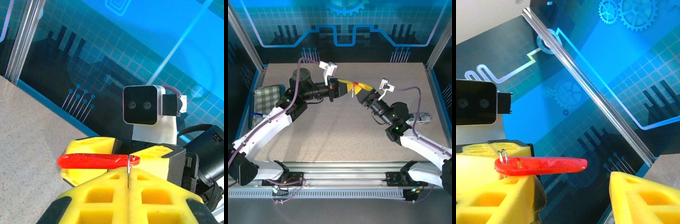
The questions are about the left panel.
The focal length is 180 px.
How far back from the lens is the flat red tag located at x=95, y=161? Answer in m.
approx. 0.109m
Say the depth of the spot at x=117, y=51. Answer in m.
approx. 0.652m
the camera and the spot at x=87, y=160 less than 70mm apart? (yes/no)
no
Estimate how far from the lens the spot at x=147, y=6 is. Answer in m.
approx. 0.570m
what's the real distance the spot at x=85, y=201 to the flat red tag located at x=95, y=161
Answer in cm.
approx. 4.4cm
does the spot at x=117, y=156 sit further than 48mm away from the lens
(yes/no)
yes
